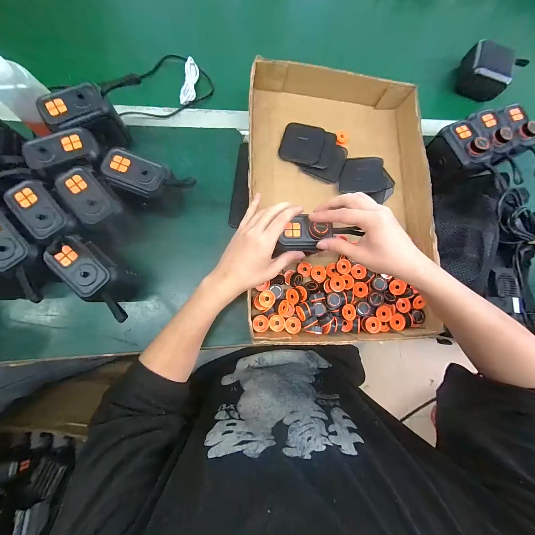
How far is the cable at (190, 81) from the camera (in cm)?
43.3
